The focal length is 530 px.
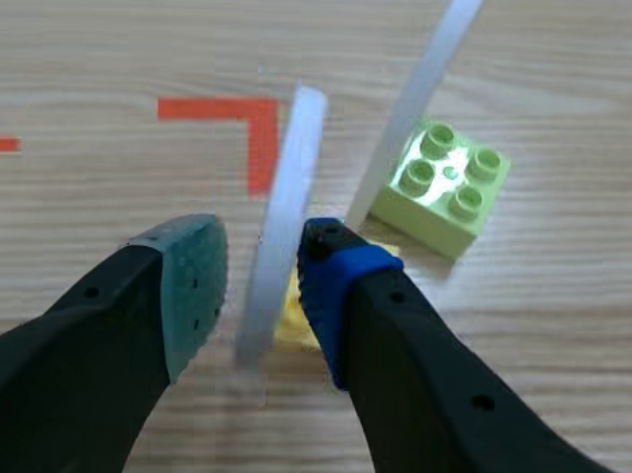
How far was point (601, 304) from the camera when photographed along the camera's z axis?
0.174 m

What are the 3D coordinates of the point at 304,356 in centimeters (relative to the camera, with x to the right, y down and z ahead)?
(-0.3, 3.5, 15.5)

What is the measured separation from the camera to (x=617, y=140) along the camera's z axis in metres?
0.205

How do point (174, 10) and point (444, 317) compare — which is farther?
point (174, 10)

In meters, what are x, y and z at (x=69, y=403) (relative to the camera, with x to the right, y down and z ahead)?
(-0.032, 0.022, 0.068)

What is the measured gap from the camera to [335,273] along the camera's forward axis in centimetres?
9.3

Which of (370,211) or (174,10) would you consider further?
(174,10)

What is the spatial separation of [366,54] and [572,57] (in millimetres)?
90

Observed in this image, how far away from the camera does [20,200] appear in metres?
0.166

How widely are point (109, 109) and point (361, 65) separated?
97 mm

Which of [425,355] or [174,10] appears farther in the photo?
[174,10]

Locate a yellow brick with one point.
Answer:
(297, 319)

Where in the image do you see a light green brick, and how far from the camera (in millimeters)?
(443,183), 161 millimeters

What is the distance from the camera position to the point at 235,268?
165mm

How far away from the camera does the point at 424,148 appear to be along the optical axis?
162 mm

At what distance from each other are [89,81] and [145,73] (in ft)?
0.067

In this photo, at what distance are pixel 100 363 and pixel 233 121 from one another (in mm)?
128

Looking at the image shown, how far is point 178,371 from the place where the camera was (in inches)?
4.16

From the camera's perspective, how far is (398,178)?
158mm
